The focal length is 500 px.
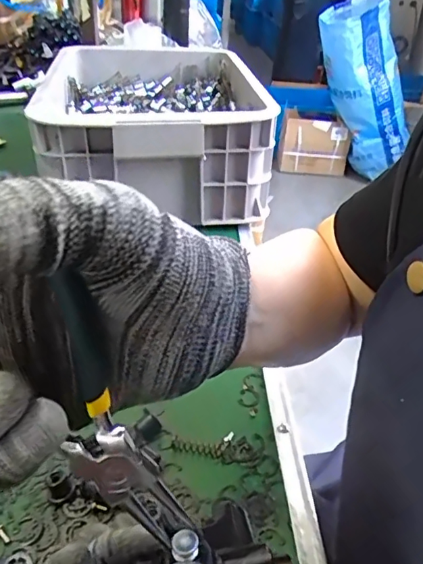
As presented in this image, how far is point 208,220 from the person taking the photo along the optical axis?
0.640 meters

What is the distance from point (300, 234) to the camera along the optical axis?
36.4 cm

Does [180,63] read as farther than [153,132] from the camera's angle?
Yes

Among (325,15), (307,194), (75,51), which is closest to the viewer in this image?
(75,51)

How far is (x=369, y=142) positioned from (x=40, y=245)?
6.684ft

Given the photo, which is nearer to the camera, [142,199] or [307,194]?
[142,199]

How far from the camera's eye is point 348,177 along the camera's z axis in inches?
93.02

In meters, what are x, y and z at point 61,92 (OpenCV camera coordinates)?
(-0.214, -0.269, 0.709)

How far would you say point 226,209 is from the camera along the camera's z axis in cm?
63.5

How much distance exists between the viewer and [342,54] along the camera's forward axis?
1.654 meters

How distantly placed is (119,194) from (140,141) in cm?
43.0

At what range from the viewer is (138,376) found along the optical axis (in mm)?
176

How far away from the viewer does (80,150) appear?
56.4 cm

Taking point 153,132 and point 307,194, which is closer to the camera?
point 153,132

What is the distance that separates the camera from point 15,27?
109.6 centimetres

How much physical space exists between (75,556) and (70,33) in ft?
3.385

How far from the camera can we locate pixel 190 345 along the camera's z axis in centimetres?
17.7

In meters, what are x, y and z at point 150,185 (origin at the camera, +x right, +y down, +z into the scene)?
(-0.073, -0.115, 0.594)

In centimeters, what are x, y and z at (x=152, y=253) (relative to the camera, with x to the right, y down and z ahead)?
(-1.7, -0.8, 14.4)

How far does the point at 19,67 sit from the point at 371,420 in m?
0.992

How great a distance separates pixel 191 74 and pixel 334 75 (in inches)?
43.57

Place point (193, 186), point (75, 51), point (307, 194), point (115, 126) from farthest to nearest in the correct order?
point (307, 194)
point (75, 51)
point (193, 186)
point (115, 126)

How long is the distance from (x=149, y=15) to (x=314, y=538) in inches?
54.04
